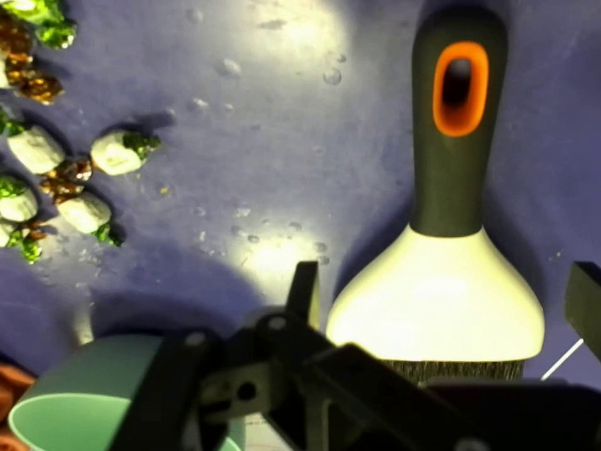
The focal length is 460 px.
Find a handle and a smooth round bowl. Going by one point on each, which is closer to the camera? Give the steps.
Handle: pixel (461, 36), depth ~ 17.3 cm
Smooth round bowl: pixel (66, 415), depth ~ 37.8 cm
Depths: 17.3 < 37.8
Answer: handle
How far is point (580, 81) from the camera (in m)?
0.202
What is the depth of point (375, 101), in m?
0.215
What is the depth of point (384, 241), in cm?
27.7
